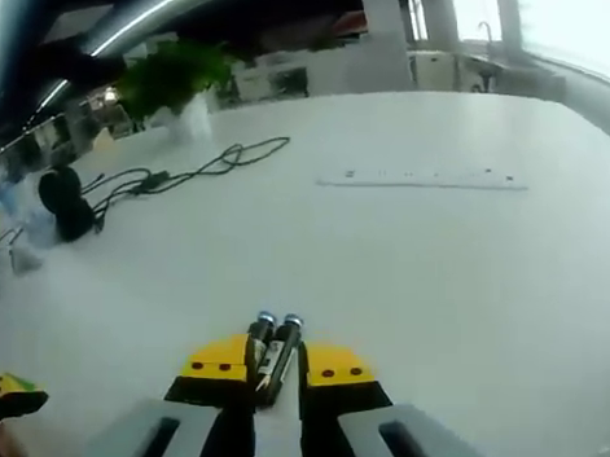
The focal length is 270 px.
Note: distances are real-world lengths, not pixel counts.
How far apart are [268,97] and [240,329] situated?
14.074ft

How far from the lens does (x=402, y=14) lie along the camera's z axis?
350.0 cm

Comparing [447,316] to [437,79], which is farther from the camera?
[437,79]

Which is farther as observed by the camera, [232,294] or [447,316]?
[232,294]

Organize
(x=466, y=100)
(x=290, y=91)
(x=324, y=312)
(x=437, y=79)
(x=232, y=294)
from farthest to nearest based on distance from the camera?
(x=290, y=91)
(x=437, y=79)
(x=466, y=100)
(x=232, y=294)
(x=324, y=312)

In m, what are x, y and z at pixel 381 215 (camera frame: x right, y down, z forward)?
(0.082, -0.013, 0.288)

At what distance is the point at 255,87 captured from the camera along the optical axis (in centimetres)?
400.7

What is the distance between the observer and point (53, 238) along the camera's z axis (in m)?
0.395

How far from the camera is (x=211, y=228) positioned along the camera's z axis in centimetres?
32.4

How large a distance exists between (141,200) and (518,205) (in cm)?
58.6

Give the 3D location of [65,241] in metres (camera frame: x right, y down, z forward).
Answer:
(-0.455, 0.037, 0.375)

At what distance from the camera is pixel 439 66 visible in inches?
79.85

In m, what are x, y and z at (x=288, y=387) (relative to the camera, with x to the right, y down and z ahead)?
(-0.009, 0.105, 0.158)

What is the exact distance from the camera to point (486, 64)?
1.280 metres

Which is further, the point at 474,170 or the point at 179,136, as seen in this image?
the point at 179,136

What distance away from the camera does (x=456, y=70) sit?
190.5 cm

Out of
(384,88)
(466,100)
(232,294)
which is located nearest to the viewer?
(232,294)

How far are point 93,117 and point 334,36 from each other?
4882mm

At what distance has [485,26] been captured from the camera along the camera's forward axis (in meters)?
1.503

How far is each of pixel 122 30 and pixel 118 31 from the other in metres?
0.072

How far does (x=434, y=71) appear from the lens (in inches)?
82.42

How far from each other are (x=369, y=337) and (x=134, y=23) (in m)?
5.179

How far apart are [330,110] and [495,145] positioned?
428mm
